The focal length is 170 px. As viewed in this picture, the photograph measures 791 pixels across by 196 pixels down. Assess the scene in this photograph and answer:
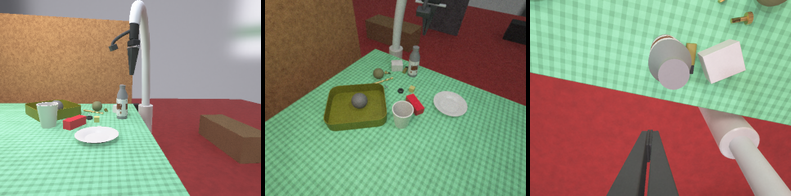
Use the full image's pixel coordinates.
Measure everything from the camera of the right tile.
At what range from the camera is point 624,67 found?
1.041 feet

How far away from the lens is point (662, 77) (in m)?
0.159

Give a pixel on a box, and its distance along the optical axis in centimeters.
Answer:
[722, 61], 27.5 centimeters

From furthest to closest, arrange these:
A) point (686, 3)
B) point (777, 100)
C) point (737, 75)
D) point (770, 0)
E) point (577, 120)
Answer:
point (577, 120), point (777, 100), point (737, 75), point (686, 3), point (770, 0)

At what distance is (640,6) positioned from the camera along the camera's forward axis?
276mm

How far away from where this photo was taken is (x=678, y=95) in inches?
13.54

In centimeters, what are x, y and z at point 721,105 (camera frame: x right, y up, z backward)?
(12.8, -1.7, -35.6)

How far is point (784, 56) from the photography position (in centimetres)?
31.6

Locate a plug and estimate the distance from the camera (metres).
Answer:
(692,52), 0.293 metres

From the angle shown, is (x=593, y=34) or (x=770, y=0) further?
(x=593, y=34)

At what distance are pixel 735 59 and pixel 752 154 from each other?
0.587 feet

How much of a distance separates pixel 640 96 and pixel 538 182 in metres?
1.166

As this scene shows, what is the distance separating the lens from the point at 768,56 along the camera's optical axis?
31.6cm

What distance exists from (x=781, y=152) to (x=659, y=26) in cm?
150.2

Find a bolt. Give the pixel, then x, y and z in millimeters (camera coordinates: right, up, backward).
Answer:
[744,18], at (139, 130, -275)

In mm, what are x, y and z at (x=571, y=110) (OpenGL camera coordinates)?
(-598, -87, -1120)

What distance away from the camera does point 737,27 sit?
293 millimetres

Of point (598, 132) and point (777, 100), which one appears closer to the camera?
point (777, 100)

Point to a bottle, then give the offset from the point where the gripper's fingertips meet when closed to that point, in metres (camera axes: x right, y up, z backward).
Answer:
[670,66], offset (0.017, 0.060, -0.026)

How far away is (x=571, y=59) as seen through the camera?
12.15 inches

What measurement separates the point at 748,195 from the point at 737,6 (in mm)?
1738
